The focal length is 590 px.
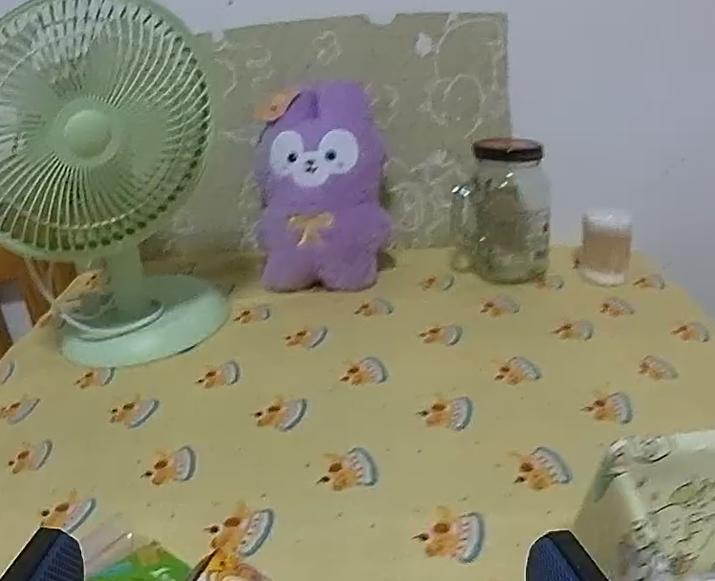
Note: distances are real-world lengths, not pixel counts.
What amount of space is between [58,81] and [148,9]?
3.40 inches

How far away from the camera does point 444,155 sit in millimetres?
669

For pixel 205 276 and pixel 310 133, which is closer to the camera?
pixel 310 133

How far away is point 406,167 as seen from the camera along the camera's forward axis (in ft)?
2.218

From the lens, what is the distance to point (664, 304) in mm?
539

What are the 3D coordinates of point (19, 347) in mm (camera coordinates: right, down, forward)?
(-352, 51, 543)

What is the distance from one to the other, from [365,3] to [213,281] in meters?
0.361

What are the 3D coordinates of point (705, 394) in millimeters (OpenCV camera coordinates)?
(270, 69, 393)

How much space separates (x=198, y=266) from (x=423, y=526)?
47.9 centimetres

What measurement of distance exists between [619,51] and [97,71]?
1.836 feet

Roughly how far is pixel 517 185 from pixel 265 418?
334mm

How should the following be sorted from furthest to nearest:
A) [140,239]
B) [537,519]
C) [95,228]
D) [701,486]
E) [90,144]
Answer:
[140,239] > [95,228] > [90,144] > [537,519] > [701,486]

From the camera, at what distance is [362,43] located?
0.621 metres

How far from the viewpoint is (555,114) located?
2.117ft

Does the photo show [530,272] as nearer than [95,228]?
No

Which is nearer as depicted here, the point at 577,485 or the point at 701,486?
the point at 701,486

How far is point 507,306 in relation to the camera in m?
0.551

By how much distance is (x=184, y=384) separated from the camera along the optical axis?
1.498ft

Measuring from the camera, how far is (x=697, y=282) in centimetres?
71.4

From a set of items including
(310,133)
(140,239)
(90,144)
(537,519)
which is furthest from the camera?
(310,133)

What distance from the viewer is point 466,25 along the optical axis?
61.0 centimetres

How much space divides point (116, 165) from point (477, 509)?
341 millimetres

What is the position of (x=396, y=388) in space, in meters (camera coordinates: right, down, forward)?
(0.029, 0.072, 0.433)
